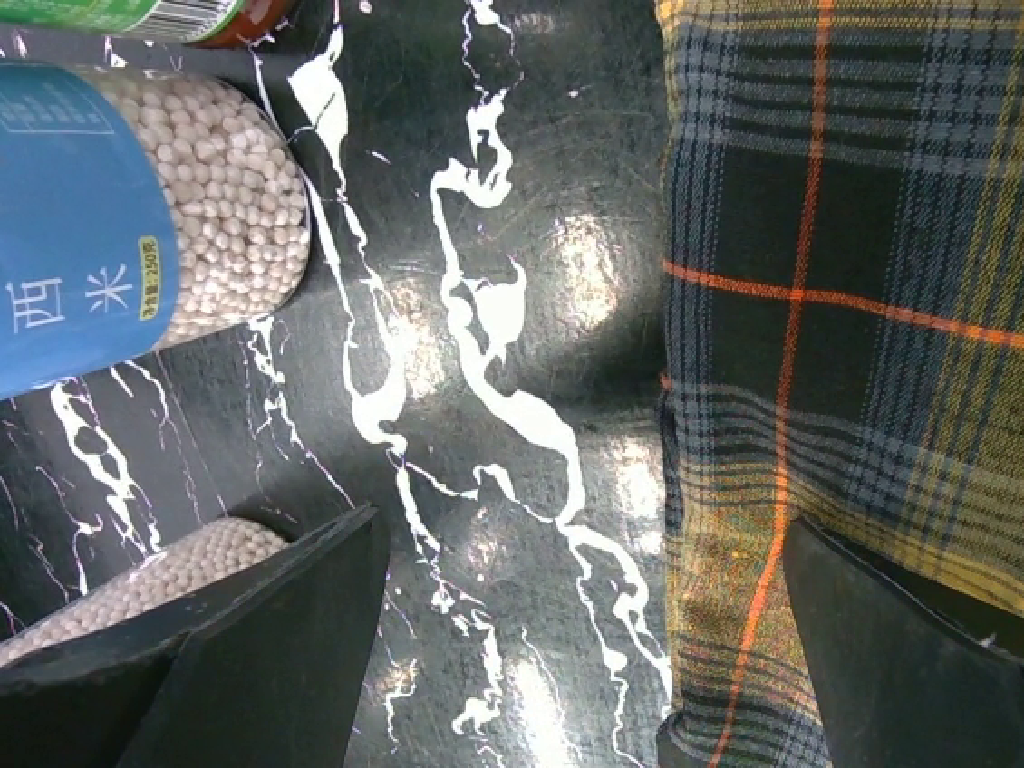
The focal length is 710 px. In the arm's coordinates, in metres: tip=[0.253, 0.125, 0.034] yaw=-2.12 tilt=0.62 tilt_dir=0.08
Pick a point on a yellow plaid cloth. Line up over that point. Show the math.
Yellow plaid cloth: at (912, 363)
Spot straight below the gripper: (620, 487)
Gap right in the picture ≈ 0.059 m
Gap up in the picture ≈ 0.044 m
Picture right, in the arm's axes = (cos(yaw), sin(yaw)) = (cos(-2.12), sin(-2.12)) = (-0.522, -0.853)
Picture up, in the arm's axes = (-sin(yaw), cos(yaw)) = (0.853, -0.522)
Move = gap right · picture right + gap up · picture up = 0.059 · (-0.522, -0.853) + 0.044 · (0.853, -0.522) = (0.007, -0.073) m
Goal = tip + move = (0.253, 0.125) + (0.007, -0.073) = (0.260, 0.052) m
Distance to move = √(0.007² + (-0.073)²) = 0.073 m
Lined up before the move (within 0.02 m)? 0.073 ≥ 0.02, so no
